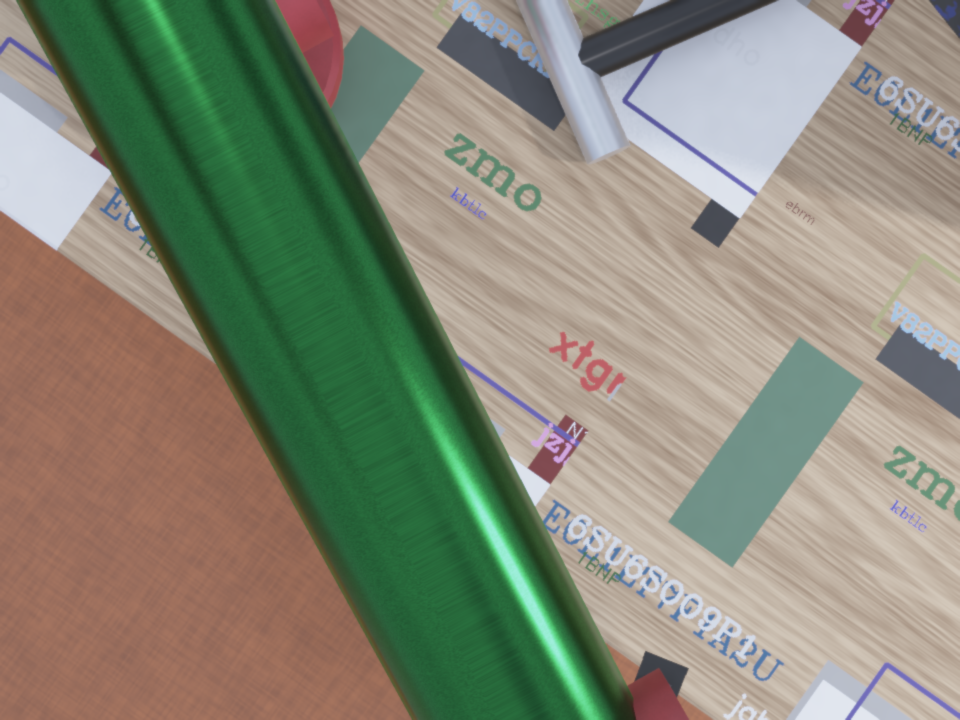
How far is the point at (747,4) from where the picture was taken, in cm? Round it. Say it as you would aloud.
one hundred twenty-one centimetres
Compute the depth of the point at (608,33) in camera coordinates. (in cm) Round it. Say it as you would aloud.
one hundred twenty-one centimetres
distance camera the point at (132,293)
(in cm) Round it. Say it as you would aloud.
one hundred twenty-three centimetres
